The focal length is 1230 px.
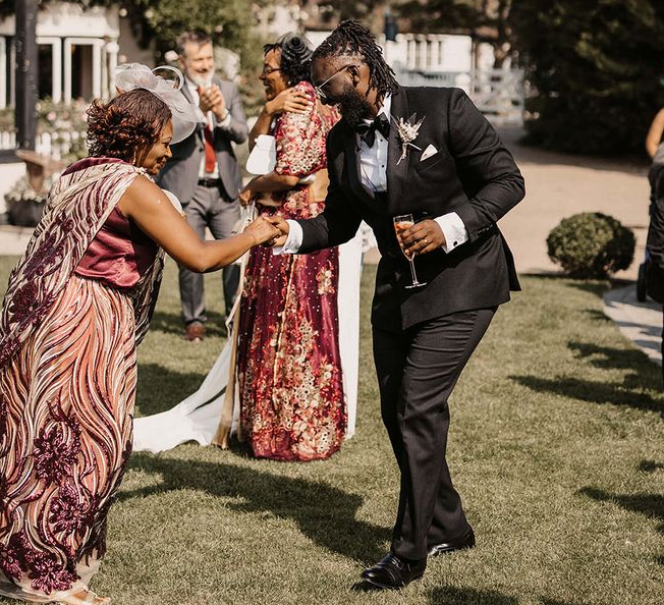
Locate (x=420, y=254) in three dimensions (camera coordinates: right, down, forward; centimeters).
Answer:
(33, -18, 464)

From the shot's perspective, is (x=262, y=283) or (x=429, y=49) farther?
(x=429, y=49)

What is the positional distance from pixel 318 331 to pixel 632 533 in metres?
2.07

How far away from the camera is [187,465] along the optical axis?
6.67m

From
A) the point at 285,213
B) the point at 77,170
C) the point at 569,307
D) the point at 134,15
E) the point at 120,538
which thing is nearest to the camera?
the point at 77,170

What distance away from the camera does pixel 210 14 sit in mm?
23465

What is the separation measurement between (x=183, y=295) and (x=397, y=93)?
17.8 ft

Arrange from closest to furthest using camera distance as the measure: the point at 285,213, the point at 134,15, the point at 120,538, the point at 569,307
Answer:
the point at 120,538 → the point at 285,213 → the point at 569,307 → the point at 134,15

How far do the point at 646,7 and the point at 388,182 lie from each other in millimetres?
22643

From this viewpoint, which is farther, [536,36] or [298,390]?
[536,36]

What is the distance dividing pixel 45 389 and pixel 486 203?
1.79 meters

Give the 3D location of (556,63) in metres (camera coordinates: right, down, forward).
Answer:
(5.29, -5.62, 28.90)

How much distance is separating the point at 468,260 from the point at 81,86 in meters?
20.7

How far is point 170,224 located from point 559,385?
15.6 feet

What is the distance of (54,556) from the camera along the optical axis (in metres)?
4.66

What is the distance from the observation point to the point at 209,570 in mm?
5174

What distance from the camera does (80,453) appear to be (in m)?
4.63

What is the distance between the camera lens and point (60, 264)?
4.52 metres

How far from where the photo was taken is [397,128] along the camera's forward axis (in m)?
4.65

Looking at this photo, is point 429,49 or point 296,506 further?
point 429,49

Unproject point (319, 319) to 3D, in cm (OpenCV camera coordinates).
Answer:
(-7, 9, 684)

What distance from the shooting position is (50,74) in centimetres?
2437

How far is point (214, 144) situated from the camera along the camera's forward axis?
9.49m
